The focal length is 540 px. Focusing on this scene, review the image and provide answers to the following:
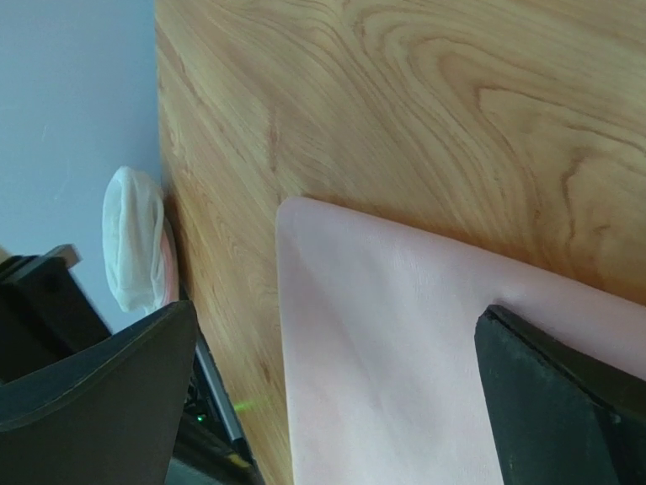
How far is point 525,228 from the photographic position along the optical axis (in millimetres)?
153

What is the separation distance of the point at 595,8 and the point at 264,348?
314mm

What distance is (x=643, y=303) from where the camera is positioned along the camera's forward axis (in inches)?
4.89

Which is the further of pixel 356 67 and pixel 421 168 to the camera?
pixel 356 67

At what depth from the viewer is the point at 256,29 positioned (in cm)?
31.4

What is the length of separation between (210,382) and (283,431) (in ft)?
0.654

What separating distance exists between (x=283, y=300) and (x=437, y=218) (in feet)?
0.482

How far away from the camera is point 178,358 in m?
0.136

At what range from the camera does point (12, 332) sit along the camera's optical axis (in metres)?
0.191

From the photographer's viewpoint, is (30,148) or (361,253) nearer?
(361,253)

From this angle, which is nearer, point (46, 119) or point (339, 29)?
point (339, 29)

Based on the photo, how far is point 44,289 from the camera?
0.664 feet

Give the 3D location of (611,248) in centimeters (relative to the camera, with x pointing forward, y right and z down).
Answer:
(12.9, 7.0, 0.1)

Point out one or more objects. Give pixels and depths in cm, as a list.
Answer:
- napkin (397,379): 22.6 cm

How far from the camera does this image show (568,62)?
133 millimetres

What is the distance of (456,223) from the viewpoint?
0.180 m

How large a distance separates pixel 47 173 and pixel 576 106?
0.657 meters

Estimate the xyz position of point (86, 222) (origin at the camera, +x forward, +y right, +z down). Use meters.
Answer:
(0.713, -0.308, -0.026)
